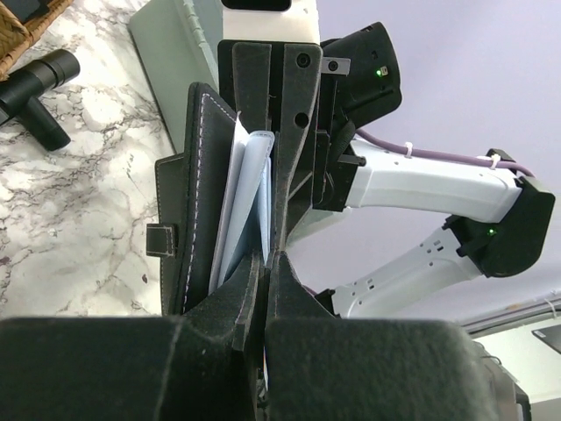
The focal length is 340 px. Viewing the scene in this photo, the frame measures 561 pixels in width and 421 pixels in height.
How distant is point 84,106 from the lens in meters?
0.365

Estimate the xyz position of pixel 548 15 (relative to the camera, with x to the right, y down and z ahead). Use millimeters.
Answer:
(493, -371, 635)

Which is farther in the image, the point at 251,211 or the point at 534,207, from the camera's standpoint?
the point at 534,207

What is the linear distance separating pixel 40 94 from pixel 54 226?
112 millimetres

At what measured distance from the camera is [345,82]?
27.2 centimetres

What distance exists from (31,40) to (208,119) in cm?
22.6

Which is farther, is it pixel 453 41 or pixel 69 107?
pixel 453 41

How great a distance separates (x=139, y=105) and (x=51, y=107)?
0.160m

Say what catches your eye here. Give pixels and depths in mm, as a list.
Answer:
- holder (194,201): 109 mm

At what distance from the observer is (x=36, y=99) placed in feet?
0.905

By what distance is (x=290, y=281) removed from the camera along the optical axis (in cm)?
10.3

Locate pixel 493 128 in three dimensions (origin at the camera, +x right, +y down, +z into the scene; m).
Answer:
(0.431, -0.176, 0.696)

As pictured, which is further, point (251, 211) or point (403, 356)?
point (251, 211)

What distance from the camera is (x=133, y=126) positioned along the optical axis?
439 mm

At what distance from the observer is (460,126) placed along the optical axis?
70.7 cm

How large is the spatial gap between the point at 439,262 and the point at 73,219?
401mm

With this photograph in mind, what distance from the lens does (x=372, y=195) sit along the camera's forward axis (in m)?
0.346

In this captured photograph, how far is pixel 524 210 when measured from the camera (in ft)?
1.138
